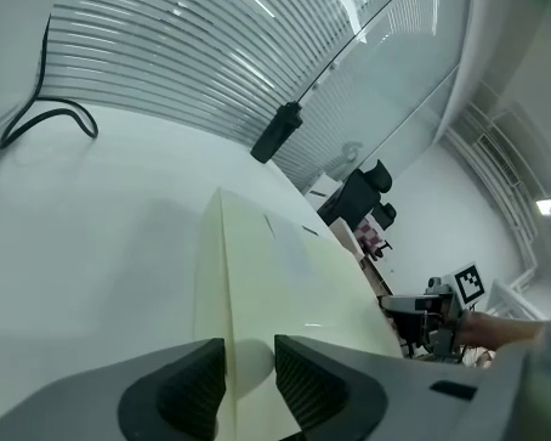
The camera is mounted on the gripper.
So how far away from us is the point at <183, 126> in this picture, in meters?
The depth is 0.437 meters.
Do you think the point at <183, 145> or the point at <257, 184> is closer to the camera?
Looks like the point at <183, 145>.
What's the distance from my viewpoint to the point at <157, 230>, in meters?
It's 0.184 meters away.
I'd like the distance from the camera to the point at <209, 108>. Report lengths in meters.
Approximately 0.471 meters.
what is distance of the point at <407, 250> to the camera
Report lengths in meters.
Somewhere near 3.020 meters.
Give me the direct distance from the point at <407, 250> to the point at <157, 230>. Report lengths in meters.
3.832 meters or so.
